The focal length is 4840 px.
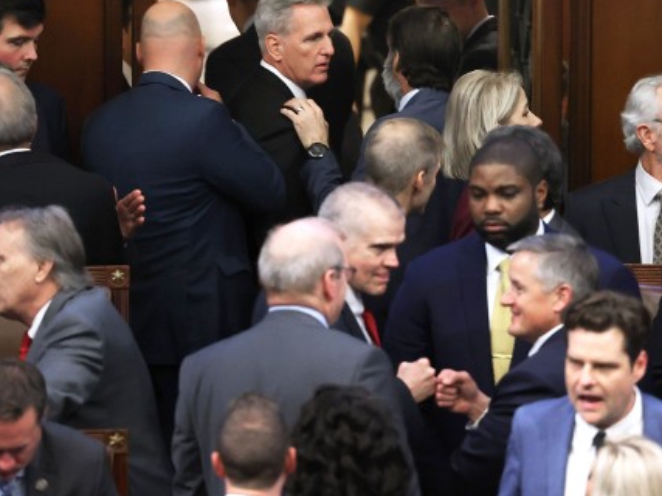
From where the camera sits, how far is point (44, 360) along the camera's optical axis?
13.4 meters

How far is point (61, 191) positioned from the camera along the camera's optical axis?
1563 centimetres

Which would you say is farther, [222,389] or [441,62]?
[441,62]

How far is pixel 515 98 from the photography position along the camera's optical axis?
655 inches

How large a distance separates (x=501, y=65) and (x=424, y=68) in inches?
142

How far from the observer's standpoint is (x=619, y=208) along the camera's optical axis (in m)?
17.0

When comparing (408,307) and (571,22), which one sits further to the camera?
(571,22)

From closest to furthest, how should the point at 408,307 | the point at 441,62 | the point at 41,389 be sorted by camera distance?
the point at 41,389 < the point at 408,307 < the point at 441,62

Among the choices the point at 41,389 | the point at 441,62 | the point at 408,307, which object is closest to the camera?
the point at 41,389

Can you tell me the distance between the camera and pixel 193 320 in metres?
16.9

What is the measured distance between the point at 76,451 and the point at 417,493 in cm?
91

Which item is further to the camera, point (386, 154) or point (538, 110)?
point (538, 110)

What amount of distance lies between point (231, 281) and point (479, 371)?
8.18 ft

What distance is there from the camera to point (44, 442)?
496 inches

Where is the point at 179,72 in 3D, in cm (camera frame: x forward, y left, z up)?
(1709, 54, 62)

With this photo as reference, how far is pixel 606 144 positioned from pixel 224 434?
27.1 ft

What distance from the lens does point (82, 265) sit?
13931 millimetres

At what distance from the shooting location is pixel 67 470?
12.6 metres

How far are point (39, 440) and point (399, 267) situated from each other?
3.60 m

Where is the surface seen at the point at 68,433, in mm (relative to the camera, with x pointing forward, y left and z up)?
(12717, 687, -486)

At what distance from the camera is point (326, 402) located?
38.5ft

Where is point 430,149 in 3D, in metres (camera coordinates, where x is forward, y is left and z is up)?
(15.78, -0.32, 0.32)

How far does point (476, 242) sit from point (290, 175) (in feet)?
8.26
